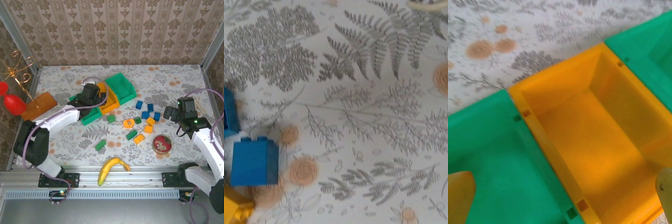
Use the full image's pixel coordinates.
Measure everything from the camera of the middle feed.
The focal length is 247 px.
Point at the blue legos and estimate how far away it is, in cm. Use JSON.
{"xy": [254, 162], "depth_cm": 21.3}
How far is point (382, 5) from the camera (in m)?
0.278
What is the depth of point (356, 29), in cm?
27.3
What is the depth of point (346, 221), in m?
0.223
